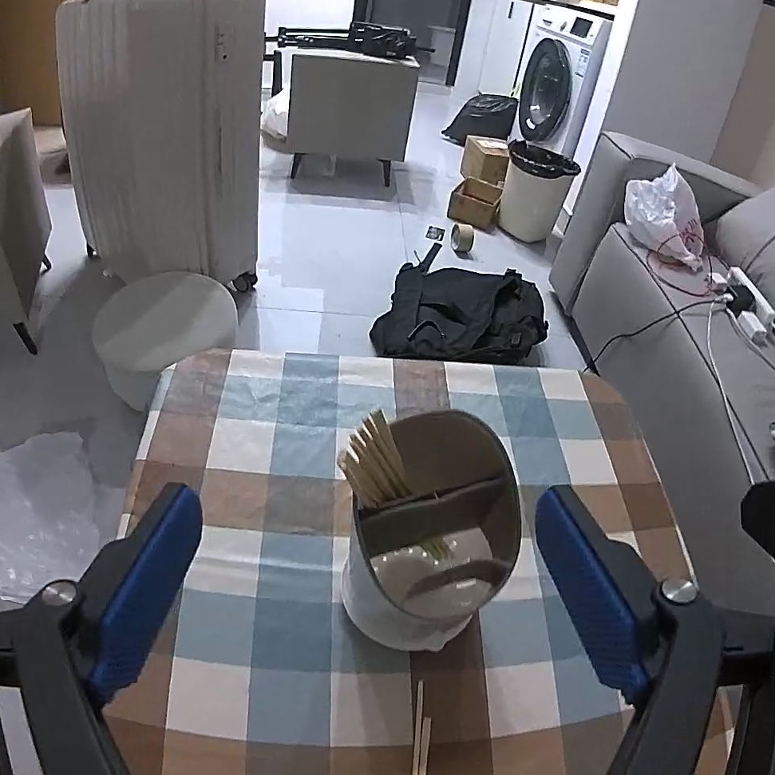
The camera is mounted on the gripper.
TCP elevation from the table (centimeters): 29
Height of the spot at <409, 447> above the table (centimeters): 16
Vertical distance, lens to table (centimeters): 40
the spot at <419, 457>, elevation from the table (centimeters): 15
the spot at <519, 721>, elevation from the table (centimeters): 0
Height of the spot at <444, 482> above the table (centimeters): 14
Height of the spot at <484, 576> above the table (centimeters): 11
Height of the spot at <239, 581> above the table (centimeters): 0
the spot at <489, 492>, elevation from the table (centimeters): 14
